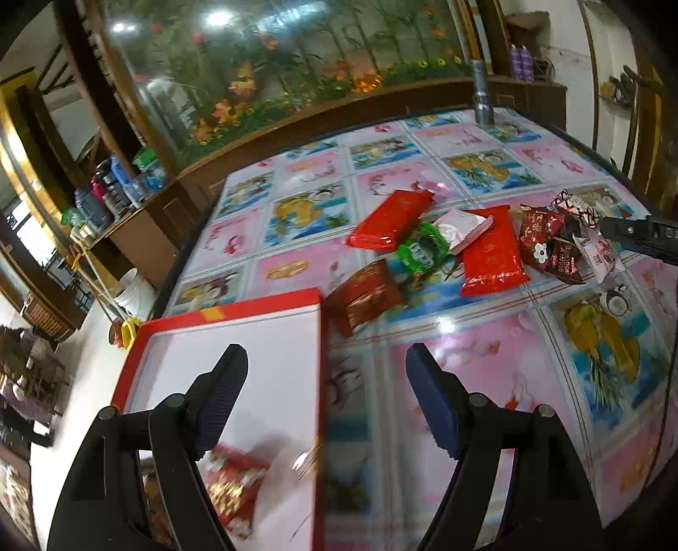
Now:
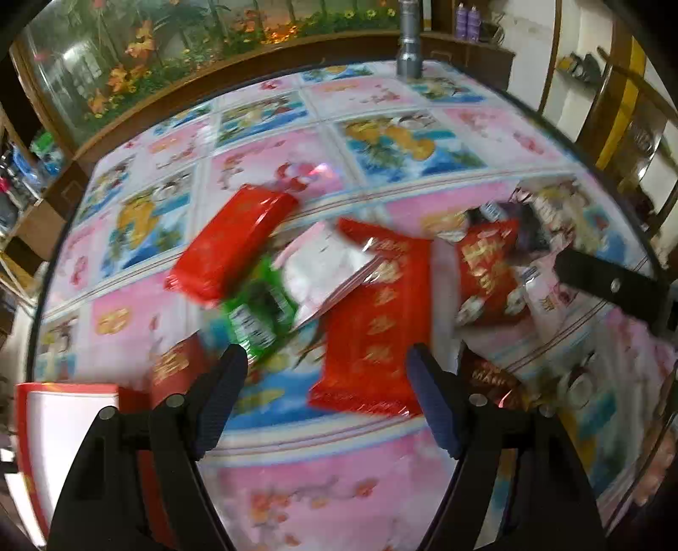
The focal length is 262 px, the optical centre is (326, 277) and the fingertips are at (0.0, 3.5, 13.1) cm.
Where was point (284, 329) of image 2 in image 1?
[439, 259]
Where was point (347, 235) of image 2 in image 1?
[470, 212]
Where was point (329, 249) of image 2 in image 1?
[465, 216]
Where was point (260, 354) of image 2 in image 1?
[425, 271]
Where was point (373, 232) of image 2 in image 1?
[483, 212]
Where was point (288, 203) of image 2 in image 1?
[428, 201]
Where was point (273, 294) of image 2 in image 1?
[433, 238]
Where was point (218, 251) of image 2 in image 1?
[390, 222]
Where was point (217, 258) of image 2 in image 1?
[391, 225]
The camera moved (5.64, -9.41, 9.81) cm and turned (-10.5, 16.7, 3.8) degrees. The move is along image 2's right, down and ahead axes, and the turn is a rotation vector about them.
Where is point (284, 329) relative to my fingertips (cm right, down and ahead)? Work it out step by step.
Same point in image 1: (439, 259)
Lens distortion: small
With the camera's turn undone = (439, 259) rotated by (10.5, -16.7, -3.8) degrees = (355, 208)
Parallax in y = 208 - 329 = -121 px
Pixels from centre = 208 - 277 = -69 px
Depth = (focal length · move down - pixels from centre · move ahead) / parallax = (262 · (-9.41) - (-69) · 9.81) / (-121) = (-2465.42 - (-676.89)) / (-121) = -1788.53 / (-121) = 14.8 cm
Right of the camera = (x - centre x) · depth / focal length = (284 - 326) · 14.8 / 262 = -2.4 cm
Down from the camera = (y - centre y) · depth / focal length = (329 - 277) · 14.8 / 262 = 2.9 cm
Offset = (right, down, depth) - fingertips = (-2.4, 2.9, 14.8) - (0.0, 3.5, 13.1) = (-2.4, -0.6, 1.7) cm
If I closed now, would that point be between the fingertips? no
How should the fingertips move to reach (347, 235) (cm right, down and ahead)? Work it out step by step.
Same point in image 1: (470, 212)
Lens distortion: too large to triangulate
Depth ≈ 15.1 cm
Right of the camera = (x - centre x) · depth / focal length = (347 - 326) · 15.1 / 262 = 1.2 cm
Down from the camera = (y - centre y) · depth / focal length = (235 - 277) · 15.1 / 262 = -2.4 cm
Offset = (right, down, depth) - fingertips = (1.2, -2.4, 15.1) - (0.0, 3.5, 13.1) = (1.2, -5.9, 2.0) cm
If I closed now, would that point be between the fingertips? no
